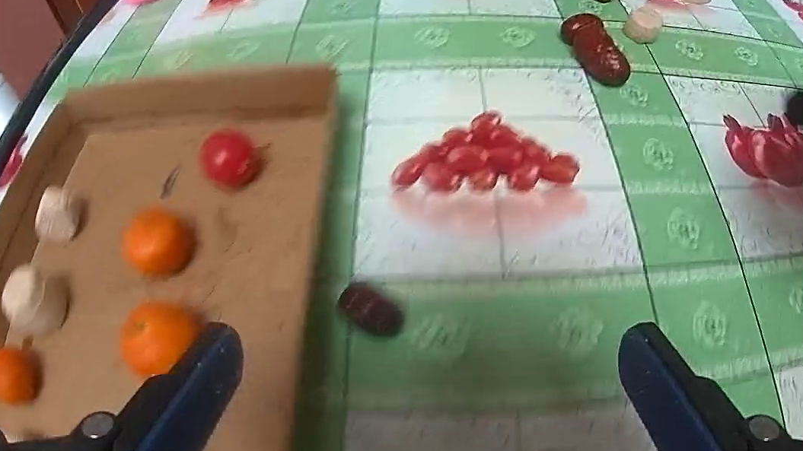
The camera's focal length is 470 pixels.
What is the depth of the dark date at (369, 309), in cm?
18.8
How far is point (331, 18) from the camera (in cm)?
32.1
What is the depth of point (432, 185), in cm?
23.0
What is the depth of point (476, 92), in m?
0.268
